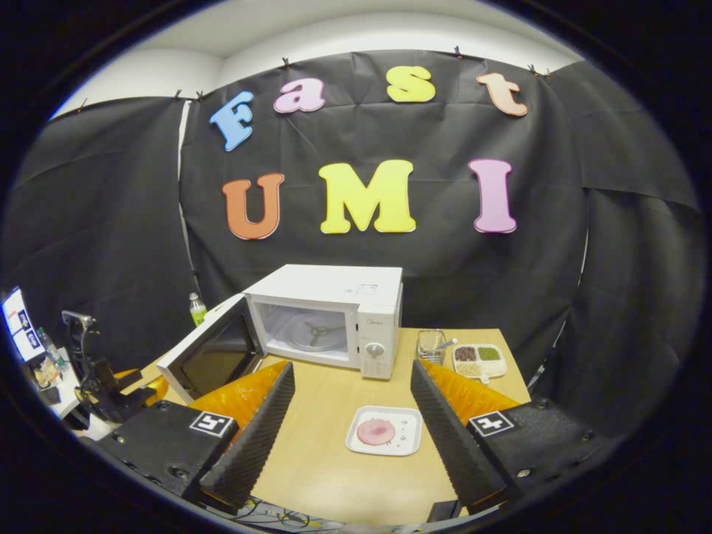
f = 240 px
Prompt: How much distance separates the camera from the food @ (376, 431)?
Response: It's 379 millimeters away.

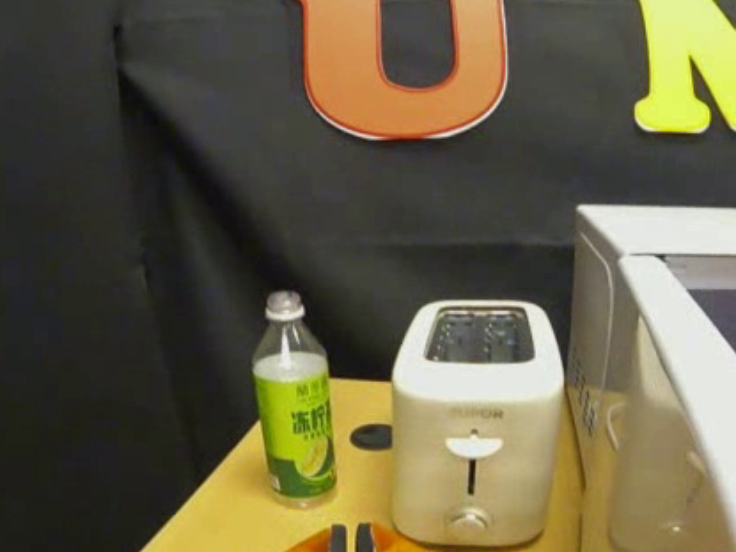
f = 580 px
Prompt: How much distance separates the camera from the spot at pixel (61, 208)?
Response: It's 618 millimeters away.

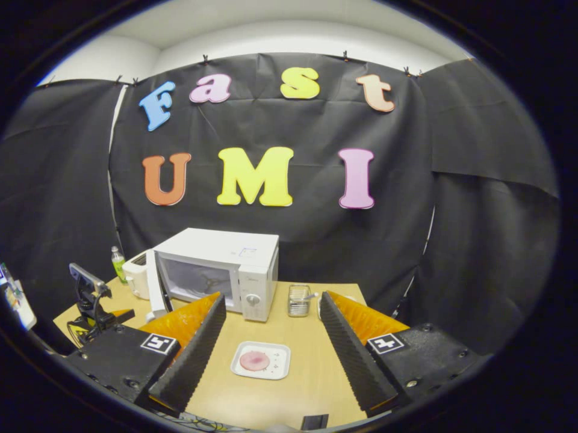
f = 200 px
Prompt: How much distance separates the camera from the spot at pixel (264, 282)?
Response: It's 486 millimeters away.

